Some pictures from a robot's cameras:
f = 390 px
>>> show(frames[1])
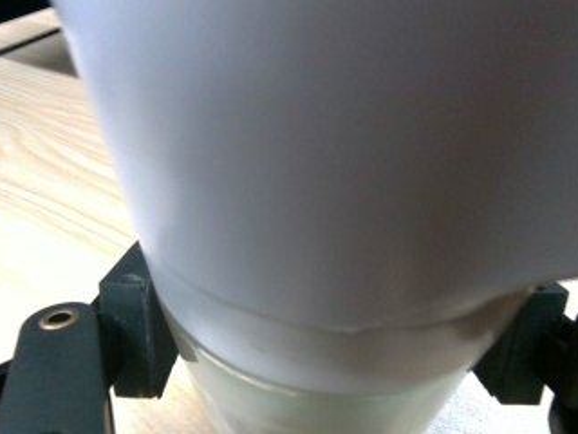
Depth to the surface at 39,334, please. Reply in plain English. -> I'd estimate 6.3 centimetres.
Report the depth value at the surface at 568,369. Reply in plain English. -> The surface at 568,369 sits about 6.7 centimetres away.
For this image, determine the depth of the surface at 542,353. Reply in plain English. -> I'd estimate 7.2 centimetres.
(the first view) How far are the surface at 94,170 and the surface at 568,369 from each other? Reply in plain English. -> About 26.1 centimetres apart.
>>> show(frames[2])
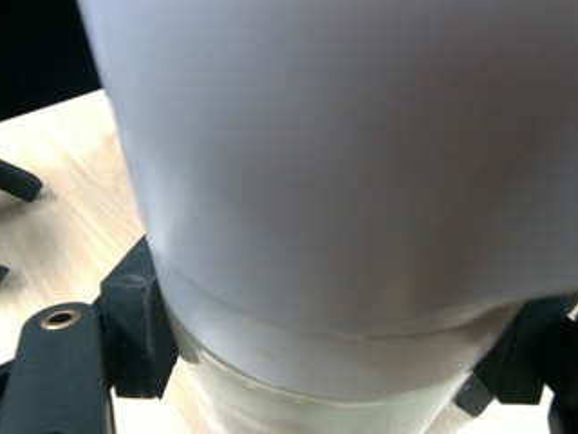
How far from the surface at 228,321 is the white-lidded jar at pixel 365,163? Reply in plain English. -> Just about 3.6 centimetres.
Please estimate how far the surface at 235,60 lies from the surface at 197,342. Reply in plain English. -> Straight line: 5.3 centimetres.
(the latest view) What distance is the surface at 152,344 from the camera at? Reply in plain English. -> Maybe 7.3 centimetres.
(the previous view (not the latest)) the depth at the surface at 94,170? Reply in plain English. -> Its depth is about 25.3 centimetres.
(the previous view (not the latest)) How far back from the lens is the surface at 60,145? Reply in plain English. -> It's roughly 27.6 centimetres from the lens.
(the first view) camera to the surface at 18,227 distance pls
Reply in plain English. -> I'd say 21.9 centimetres.
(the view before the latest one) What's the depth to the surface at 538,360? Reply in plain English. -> Close to 7.3 centimetres.
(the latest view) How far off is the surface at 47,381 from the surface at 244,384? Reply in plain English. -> Approximately 3.3 centimetres.
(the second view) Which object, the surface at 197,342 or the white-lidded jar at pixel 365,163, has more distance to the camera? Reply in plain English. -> It's the surface at 197,342.
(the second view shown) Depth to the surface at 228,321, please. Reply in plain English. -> Estimated at 6.4 centimetres.
